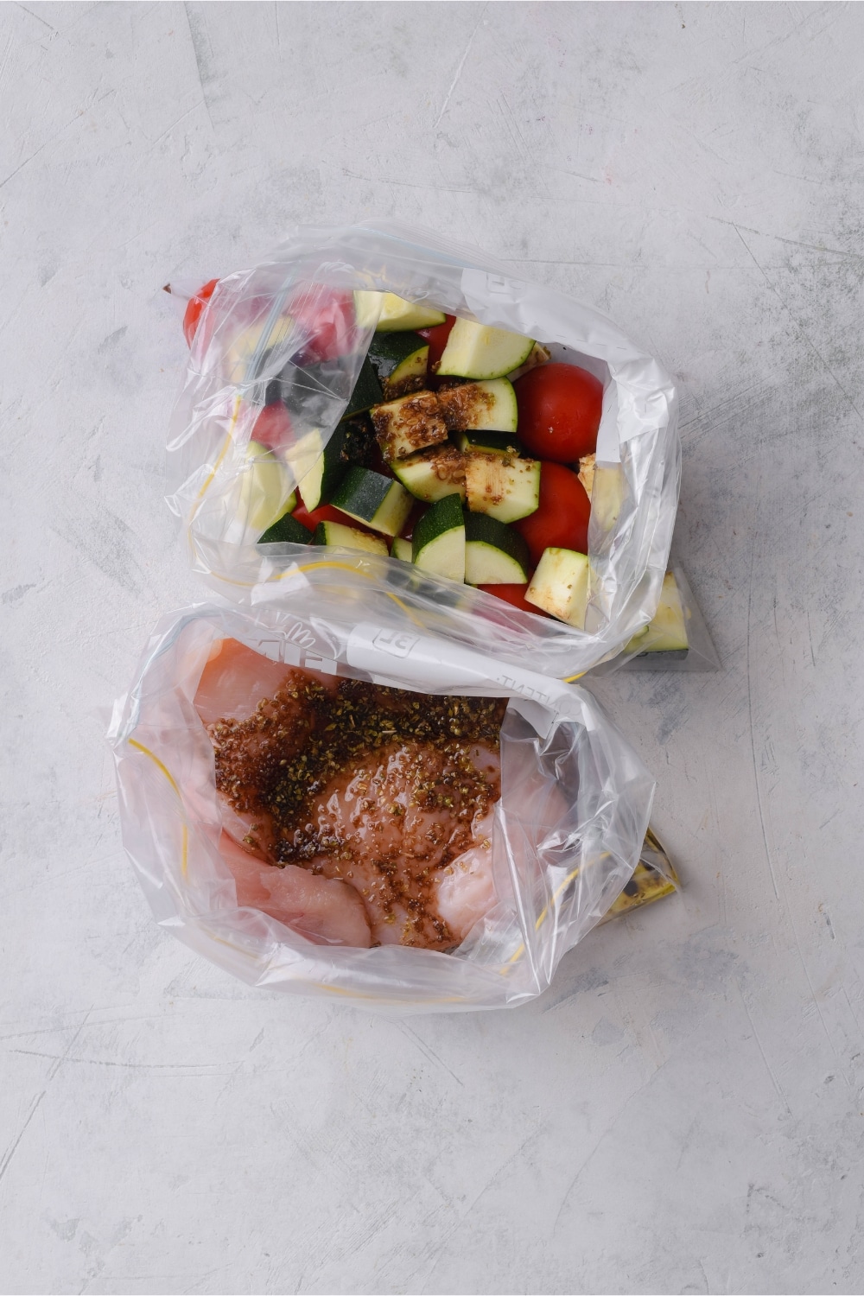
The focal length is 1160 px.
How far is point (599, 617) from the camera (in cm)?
41.8
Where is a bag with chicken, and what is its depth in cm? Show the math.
Location: (370, 805)
Edge pixels: (109, 735), (630, 875)
Apparent span = sqrt((630 - 109)^2 + (875 - 735)^2) = 539 px
True span ≈ 20.2 cm
Distance from the camera = focal length * true span / apparent span = 1160 * 20.2 / 539 = 43.5 cm
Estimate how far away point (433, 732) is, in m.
0.455
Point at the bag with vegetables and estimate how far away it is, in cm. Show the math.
Location: (429, 445)
Edge pixels: (188, 339), (666, 542)
Apparent span = sqrt((666 - 188)^2 + (542 - 339)^2) = 519 px
True span ≈ 18.6 cm
Distance from the camera = focal length * true span / apparent span = 1160 * 18.6 / 519 = 41.6 cm
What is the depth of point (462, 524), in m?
0.411
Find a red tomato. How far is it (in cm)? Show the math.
Location: (558, 411)
Edge pixels: (553, 363), (566, 463)
Apparent span = sqrt((566 - 553)^2 + (463 - 363)^2) = 101 px
True span ≈ 3.7 cm
Distance from the camera = focal length * true span / apparent span = 1160 * 3.7 / 101 = 42.5 cm
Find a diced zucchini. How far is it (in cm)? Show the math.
Location: (441, 539)
Edge pixels: (438, 574), (446, 495)
Apparent span = sqrt((446 - 438)^2 + (574 - 495)^2) = 79 px
True span ≈ 2.8 cm
Distance from the camera = focal length * true span / apparent span = 1160 * 2.8 / 79 = 41.1 cm
